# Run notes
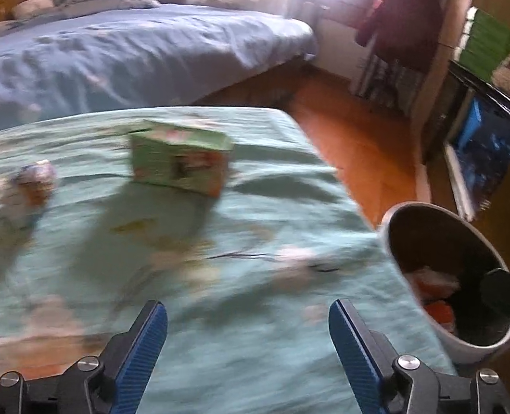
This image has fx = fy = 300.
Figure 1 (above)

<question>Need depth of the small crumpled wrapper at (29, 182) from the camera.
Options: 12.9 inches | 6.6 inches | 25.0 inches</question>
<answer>6.6 inches</answer>
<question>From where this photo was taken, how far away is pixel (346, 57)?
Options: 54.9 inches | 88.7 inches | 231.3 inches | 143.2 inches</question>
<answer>88.7 inches</answer>
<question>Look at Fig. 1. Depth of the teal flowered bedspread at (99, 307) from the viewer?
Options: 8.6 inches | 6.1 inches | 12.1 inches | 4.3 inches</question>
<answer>6.1 inches</answer>
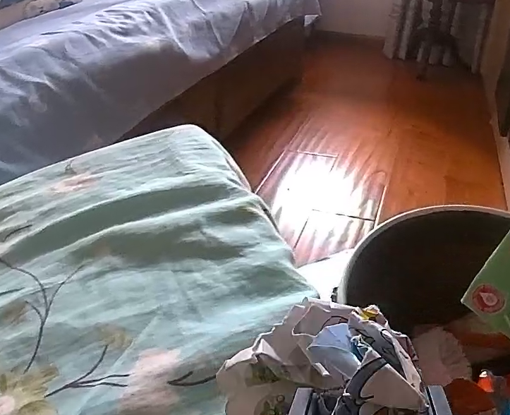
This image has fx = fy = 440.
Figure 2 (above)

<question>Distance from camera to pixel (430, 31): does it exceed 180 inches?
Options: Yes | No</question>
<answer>No</answer>
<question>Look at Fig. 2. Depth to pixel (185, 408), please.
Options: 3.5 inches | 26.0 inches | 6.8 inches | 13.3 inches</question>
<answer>6.8 inches</answer>
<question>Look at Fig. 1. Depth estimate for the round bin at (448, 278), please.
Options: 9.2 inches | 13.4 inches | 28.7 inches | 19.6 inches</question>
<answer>13.4 inches</answer>
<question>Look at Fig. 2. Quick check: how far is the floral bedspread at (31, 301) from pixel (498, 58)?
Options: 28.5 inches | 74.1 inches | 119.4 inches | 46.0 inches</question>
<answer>74.1 inches</answer>
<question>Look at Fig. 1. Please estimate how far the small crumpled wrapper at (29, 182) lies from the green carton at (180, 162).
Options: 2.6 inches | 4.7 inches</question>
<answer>4.7 inches</answer>
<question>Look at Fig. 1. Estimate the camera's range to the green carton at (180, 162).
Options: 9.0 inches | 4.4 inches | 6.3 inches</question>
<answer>9.0 inches</answer>
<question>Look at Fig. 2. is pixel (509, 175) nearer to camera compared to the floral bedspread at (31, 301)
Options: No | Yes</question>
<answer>No</answer>
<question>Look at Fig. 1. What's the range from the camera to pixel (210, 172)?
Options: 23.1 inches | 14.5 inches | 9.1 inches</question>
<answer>9.1 inches</answer>
